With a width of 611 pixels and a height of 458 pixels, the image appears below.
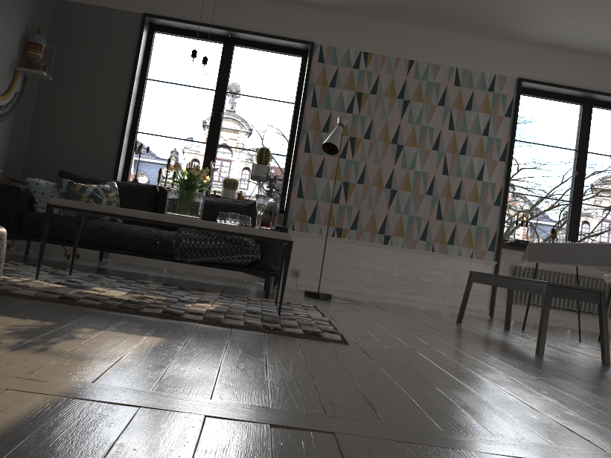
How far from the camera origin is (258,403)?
1.82 meters

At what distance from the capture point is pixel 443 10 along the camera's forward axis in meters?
6.47

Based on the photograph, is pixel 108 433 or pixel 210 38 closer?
pixel 108 433

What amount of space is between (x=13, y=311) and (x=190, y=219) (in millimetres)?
1333

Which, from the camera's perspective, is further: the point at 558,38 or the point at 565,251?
the point at 558,38

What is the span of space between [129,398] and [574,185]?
6698 mm

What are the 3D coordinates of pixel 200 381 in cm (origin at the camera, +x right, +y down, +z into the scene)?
(-31, 45, 200)

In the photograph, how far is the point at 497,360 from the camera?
3.56m

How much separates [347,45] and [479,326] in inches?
129

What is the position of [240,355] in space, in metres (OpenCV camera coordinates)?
(-0.24, 0.48, 2.53)

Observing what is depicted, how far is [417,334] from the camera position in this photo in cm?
427

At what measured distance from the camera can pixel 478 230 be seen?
7.05 meters

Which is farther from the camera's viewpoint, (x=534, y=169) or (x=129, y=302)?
(x=534, y=169)

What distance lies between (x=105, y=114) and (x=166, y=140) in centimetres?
3146

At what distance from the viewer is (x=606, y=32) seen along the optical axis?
640cm

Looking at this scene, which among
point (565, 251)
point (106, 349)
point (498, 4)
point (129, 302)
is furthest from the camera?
point (498, 4)

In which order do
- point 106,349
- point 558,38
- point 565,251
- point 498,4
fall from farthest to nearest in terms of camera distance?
point 558,38
point 498,4
point 565,251
point 106,349

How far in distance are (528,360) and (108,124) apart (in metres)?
4.85

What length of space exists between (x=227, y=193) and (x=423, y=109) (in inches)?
90.3

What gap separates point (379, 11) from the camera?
6.76m

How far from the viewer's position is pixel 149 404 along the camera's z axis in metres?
1.65

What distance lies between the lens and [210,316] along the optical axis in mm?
3382

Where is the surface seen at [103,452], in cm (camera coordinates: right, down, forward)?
(-38, 42, 127)
